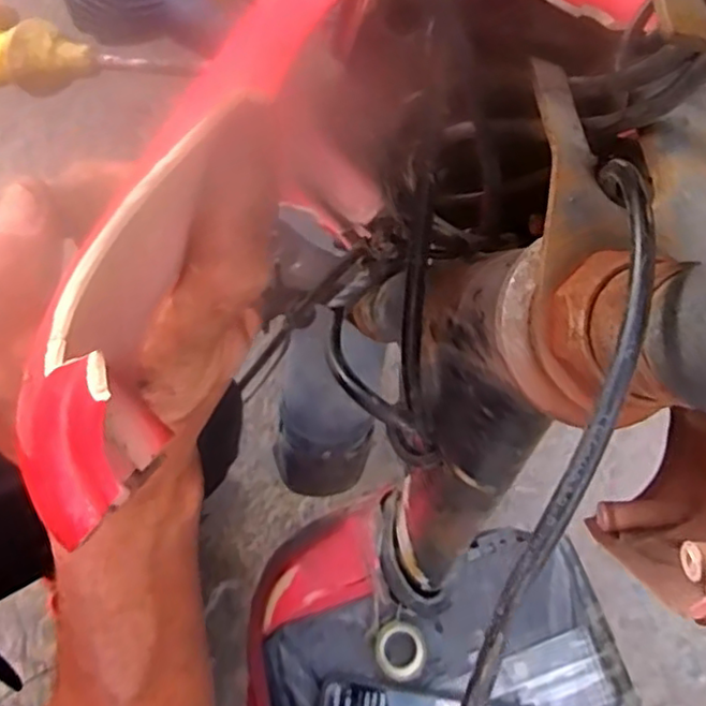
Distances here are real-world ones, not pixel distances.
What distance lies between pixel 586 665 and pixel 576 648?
12 millimetres

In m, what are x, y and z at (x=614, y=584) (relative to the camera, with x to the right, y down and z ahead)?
(0.342, 0.285, 0.964)

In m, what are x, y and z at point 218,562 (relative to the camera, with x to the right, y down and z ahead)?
(-0.171, 0.250, 0.934)

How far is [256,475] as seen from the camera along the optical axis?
96.0cm

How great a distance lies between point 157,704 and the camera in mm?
289

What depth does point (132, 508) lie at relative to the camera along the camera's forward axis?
0.257 m

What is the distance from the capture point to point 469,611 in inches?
22.59

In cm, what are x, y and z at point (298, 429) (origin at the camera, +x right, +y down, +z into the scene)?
(-5.0, 6.1, 65.2)

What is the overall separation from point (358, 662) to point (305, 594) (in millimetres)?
60

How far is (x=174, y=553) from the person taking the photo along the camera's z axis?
0.909ft

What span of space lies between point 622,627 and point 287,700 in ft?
1.839

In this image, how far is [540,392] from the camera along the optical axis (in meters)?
0.151

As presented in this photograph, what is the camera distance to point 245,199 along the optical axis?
17.0 cm

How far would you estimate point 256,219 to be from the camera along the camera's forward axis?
174 mm

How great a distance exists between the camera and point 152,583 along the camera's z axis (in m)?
0.270

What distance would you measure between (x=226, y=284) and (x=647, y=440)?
94.4 cm

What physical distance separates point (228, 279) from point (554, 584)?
0.491 metres
